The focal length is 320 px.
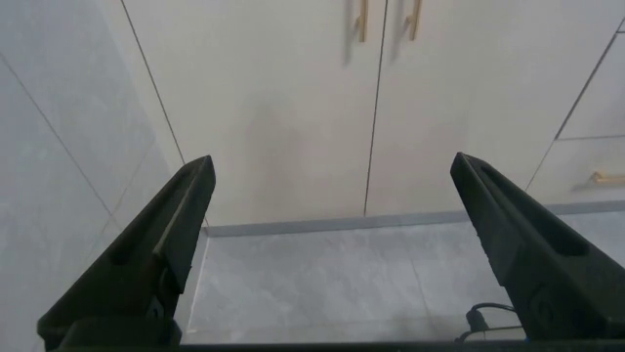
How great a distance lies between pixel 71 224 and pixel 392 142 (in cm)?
55.0

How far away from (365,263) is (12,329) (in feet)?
2.253

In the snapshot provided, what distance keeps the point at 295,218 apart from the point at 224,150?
0.823 ft

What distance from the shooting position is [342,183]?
0.714 meters

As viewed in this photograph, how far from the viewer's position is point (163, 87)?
0.527 meters

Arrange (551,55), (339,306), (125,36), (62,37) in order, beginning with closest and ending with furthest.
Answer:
(62,37) → (125,36) → (551,55) → (339,306)

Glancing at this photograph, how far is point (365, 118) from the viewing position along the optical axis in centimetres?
60.9

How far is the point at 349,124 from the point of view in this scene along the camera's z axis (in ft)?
2.013

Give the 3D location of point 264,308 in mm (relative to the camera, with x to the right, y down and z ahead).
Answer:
(-113, 303, 746)

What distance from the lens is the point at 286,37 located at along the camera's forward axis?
19.54 inches

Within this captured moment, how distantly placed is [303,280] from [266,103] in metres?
0.457

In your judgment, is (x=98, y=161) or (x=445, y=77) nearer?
(x=98, y=161)

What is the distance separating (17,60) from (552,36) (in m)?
0.766

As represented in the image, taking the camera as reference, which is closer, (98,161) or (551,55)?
(98,161)

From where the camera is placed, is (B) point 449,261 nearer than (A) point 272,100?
No

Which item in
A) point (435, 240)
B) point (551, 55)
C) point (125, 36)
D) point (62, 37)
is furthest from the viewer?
point (435, 240)

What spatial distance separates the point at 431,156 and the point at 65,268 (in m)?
0.658

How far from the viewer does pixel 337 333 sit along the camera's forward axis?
0.702m

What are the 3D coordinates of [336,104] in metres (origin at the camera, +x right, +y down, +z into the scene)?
(0.046, -0.141, 0.582)

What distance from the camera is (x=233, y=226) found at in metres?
0.765

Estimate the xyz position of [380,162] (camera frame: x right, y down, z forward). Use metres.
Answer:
(0.150, -0.039, 0.688)

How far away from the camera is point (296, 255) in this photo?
841 mm

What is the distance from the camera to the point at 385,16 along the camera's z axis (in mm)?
490
